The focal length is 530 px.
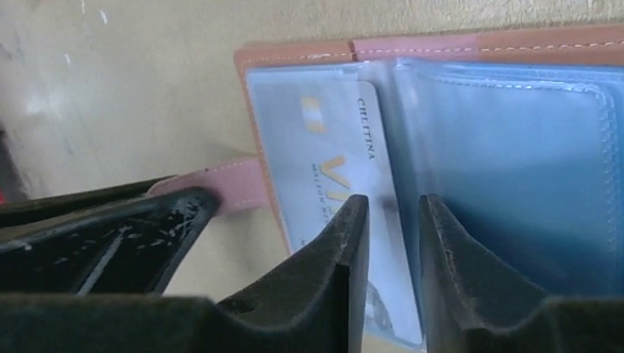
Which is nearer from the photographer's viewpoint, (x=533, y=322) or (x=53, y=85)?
(x=533, y=322)

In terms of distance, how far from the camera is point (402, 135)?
143 millimetres

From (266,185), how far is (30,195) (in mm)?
411

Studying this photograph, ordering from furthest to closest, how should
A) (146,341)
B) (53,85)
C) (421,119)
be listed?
(53,85)
(421,119)
(146,341)

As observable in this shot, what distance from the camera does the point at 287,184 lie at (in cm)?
19.1

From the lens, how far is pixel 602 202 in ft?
0.332

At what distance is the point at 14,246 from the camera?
18.7cm

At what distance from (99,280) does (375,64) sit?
0.128 meters

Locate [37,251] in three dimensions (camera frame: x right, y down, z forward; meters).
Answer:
(-0.089, 0.024, 0.192)

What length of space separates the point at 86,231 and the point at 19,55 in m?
0.252

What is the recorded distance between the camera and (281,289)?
0.084 m

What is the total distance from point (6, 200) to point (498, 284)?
557 millimetres

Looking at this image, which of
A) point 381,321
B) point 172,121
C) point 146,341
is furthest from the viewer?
point 172,121

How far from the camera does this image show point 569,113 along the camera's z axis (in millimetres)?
101

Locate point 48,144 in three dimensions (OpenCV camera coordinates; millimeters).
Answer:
(-191, -25, 426)

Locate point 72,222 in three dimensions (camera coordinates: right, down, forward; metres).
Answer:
(-0.079, 0.015, 0.195)

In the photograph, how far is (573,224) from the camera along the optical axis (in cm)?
10.9

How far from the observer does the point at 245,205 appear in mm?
218

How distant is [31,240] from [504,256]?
0.150m

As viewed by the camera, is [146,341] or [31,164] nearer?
[146,341]

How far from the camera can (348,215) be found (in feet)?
0.405

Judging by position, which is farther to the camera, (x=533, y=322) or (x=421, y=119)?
(x=421, y=119)

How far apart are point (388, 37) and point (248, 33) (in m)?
0.065
